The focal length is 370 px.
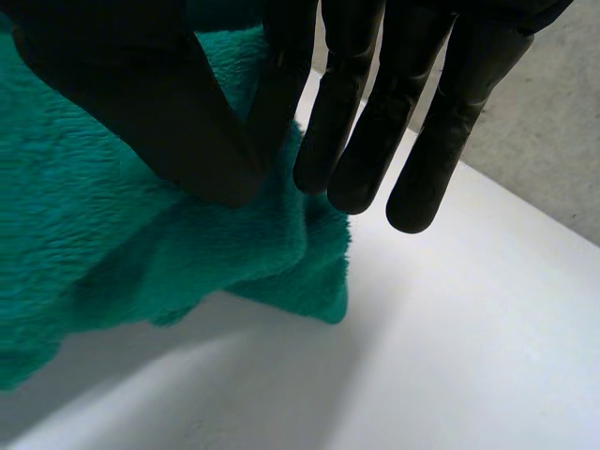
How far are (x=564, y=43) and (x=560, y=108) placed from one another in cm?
8.0

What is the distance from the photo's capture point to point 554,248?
43.8 cm

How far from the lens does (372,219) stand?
313mm

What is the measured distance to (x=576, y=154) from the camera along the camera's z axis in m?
0.499

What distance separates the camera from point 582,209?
513mm

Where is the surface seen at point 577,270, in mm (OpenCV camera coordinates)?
(315, 54, 409)

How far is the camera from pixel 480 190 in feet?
1.636

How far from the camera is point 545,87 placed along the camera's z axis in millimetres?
497

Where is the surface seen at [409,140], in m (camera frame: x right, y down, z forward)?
(0.170, -0.123, 0.557)

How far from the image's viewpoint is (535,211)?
526 mm

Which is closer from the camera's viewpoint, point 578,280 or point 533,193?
point 578,280

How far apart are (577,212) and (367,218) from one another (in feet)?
1.300

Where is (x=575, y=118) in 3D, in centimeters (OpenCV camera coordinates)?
(37.2, -13.8, 48.9)

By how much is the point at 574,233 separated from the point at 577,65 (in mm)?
224

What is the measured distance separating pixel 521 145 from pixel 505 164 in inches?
1.32

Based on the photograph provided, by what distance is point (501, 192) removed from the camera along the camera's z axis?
53.0 cm

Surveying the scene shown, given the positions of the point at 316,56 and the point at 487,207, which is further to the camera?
the point at 316,56

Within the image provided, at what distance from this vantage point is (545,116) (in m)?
0.507

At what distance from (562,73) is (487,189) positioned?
0.175 metres

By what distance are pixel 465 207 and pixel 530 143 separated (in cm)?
19.7
